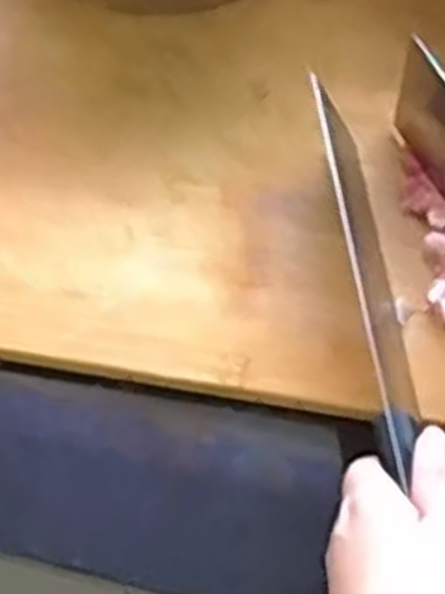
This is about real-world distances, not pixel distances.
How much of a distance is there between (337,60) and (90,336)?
0.214 m

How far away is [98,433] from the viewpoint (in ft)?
1.762

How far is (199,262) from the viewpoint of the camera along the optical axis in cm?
55.6

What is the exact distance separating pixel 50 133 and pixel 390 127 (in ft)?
0.616

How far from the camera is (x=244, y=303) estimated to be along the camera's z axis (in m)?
0.546

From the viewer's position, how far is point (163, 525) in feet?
1.739

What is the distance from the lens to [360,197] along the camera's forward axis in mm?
567

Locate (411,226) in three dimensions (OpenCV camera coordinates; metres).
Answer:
(0.100, -0.037, 0.561)

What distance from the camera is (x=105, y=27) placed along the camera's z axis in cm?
61.9

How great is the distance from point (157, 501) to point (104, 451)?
0.035 m

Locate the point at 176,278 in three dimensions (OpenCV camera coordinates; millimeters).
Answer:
(-23, -10, 554)

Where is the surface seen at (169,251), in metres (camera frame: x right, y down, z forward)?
(-0.027, -0.024, 0.560)

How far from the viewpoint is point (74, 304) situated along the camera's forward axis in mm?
550

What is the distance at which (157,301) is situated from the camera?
1.801 ft

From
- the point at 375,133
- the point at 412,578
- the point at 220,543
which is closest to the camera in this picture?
the point at 412,578

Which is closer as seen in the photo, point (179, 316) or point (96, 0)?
point (179, 316)

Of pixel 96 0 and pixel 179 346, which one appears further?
pixel 96 0

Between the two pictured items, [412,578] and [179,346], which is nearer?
[412,578]

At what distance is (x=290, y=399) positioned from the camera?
53.1cm

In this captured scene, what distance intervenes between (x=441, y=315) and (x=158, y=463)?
15.7cm

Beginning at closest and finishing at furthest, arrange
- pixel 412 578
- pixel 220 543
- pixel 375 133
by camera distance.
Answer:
pixel 412 578, pixel 220 543, pixel 375 133

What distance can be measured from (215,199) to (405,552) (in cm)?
23.6

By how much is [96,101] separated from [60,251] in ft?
0.312
